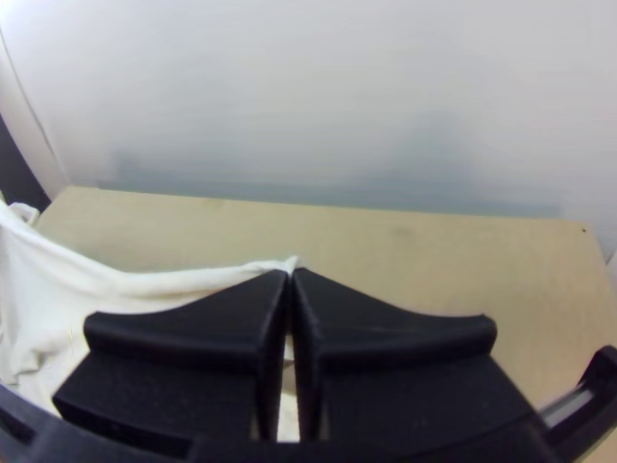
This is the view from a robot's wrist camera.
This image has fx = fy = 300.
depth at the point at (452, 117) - 15.1 in
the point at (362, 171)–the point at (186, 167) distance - 15.8 in
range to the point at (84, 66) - 18.8 in
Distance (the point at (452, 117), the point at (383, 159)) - 5.6 in
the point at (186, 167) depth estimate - 24.8 in
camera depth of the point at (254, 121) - 19.3 in
